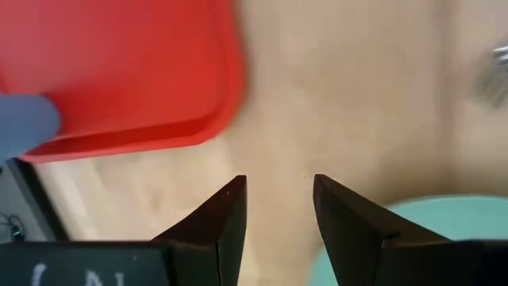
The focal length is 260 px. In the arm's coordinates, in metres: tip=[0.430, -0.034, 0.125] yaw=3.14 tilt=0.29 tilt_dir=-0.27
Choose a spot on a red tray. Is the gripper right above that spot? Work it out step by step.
Red tray: pixel (132, 63)
Going straight down, the gripper lands at: (307, 131)
Offset right in the picture ≈ -0.170 m
Offset up in the picture ≈ 0.060 m
Picture right, in the arm's axes = (cos(yaw), sin(yaw)) = (cos(3.14), sin(3.14)) = (-1.000, 0.002)
Picture up, in the arm's axes = (-sin(yaw), cos(yaw)) = (-0.002, -1.000)
Move = offset right × picture right + offset up × picture up = -0.170 × (-1.000, 0.002) + 0.060 × (-0.002, -1.000) = (0.170, -0.060) m
Target = tip + move = (0.430, -0.034) + (0.170, -0.060) = (0.600, -0.094) m
Length of the move = √(0.170² + (-0.060)²) = 0.180 m
Lined up (within 0.02 m)? 0.180 ≥ 0.02, so no
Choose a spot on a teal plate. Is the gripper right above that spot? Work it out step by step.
Teal plate: pixel (464, 218)
Going straight down, the gripper lands at: (307, 131)
Offset right in the picture ≈ 0.122 m
Offset up in the picture ≈ -0.059 m
Picture right, in the arm's axes = (cos(yaw), sin(yaw)) = (cos(3.14), sin(3.14)) = (-1.000, 0.002)
Picture up, in the arm's axes = (-sin(yaw), cos(yaw)) = (-0.002, -1.000)
Move = offset right × picture right + offset up × picture up = 0.122 × (-1.000, 0.002) + (-0.059) × (-0.002, -1.000) = (-0.122, 0.059) m
Target = tip + move = (0.430, -0.034) + (-0.122, 0.059) = (0.308, 0.025) m
Length of the move = √((-0.122)² + 0.059²) = 0.136 m
Lined up (within 0.02 m)? 0.136 ≥ 0.02, so no
